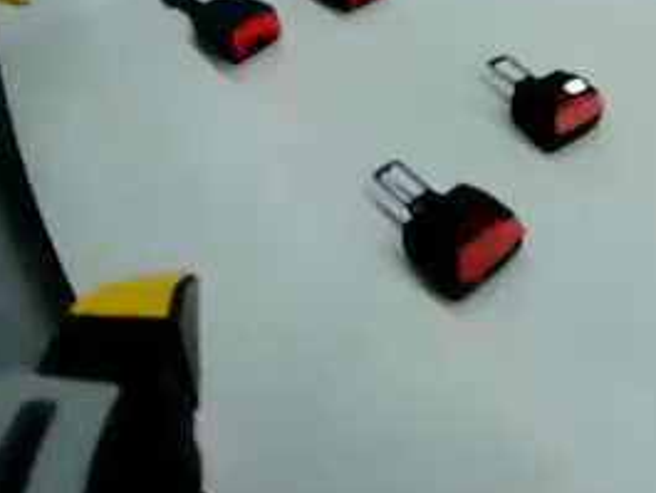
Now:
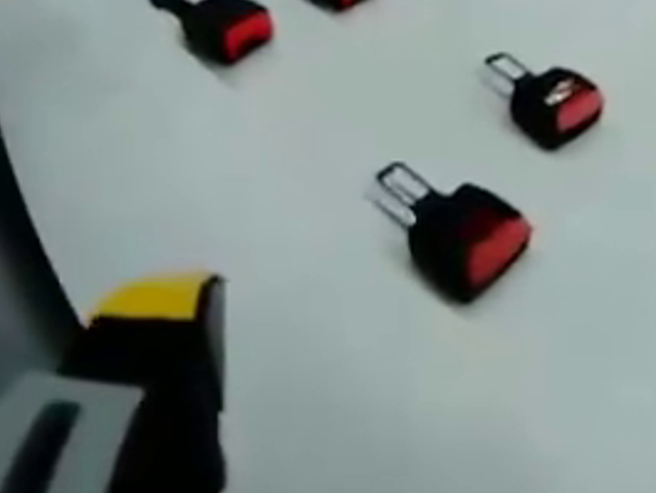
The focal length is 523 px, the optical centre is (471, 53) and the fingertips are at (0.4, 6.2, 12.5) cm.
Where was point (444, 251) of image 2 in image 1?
[438, 250]
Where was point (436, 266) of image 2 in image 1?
[430, 264]
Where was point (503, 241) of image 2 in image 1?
[495, 241]
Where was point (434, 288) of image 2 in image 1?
[427, 286]
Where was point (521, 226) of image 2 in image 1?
[513, 227]
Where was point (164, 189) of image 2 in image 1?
[171, 184]
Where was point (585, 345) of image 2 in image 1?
[583, 344]
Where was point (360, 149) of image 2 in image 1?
[358, 148]
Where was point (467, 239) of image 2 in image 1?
[460, 239]
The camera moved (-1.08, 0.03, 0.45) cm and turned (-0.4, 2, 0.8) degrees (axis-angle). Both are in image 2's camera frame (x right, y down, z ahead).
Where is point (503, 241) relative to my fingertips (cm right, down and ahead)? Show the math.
Same point in image 1: (495, 241)
Lens distortion: small
With the camera's turn undone = (495, 241) rotated by (0.4, -2, -0.8) degrees = (479, 236)
Shift in x = 479 - 503 = -24 px
Pixels from centre = 479 - 471 = 8 px
Depth = (focal length * move right - pixels from centre * move ahead) / shift = (523 * (-1.08) - 8 * 0.45) / (-24) = (-564.84 - 3.6) / (-24) = -568.44 / (-24) = 23.7 cm
Right of the camera ≈ 1.5 cm
Down from the camera ≈ 8.9 cm
Offset = (right, down, depth) - fingertips = (1.5, 8.9, 23.7) - (0.4, 6.2, 12.5) = (1.1, 2.7, 11.2) cm
Between the fingers? no
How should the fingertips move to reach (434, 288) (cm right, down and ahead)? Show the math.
Same point in image 1: (427, 286)
Lens distortion: significant, but it mostly cancels in the depth
With the camera's turn undone = (427, 286) rotated by (0.4, -2, -0.8) degrees = (412, 283)
Shift in x = 412 - 434 = -22 px
Pixels from centre = 412 - 471 = -59 px
Depth = (focal length * move right - pixels from centre * move ahead) / shift = (523 * (-1.08) - (-59) * 0.45) / (-22) = (-564.84 - (-26.55)) / (-22) = -538.29 / (-22) = 24.5 cm
Right of the camera ≈ -1.9 cm
Down from the camera ≈ 11.9 cm
Offset = (right, down, depth) - fingertips = (-1.9, 11.9, 24.5) - (0.4, 6.2, 12.5) = (-2.3, 5.7, 12.0) cm
Between the fingers? no
